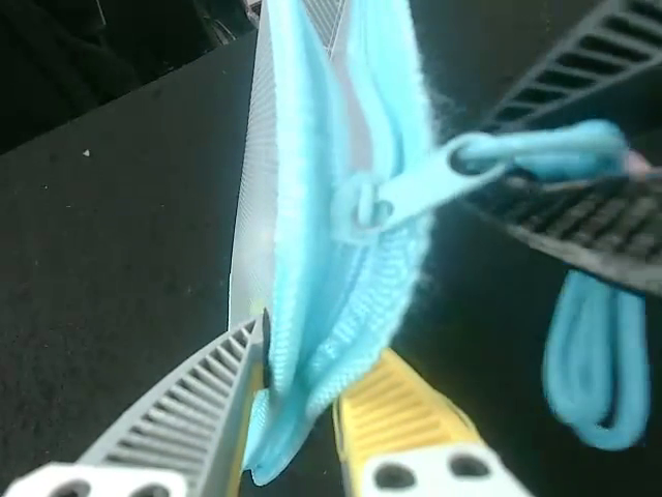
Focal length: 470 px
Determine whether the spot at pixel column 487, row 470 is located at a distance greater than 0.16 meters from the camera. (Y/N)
N.
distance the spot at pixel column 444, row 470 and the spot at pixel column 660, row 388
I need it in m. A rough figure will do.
0.19 meters.
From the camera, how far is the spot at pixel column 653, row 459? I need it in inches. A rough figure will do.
8 inches.
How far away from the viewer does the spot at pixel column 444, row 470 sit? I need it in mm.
74 millimeters.
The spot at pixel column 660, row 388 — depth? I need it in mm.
212 millimeters.
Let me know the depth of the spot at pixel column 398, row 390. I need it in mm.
98 millimeters.
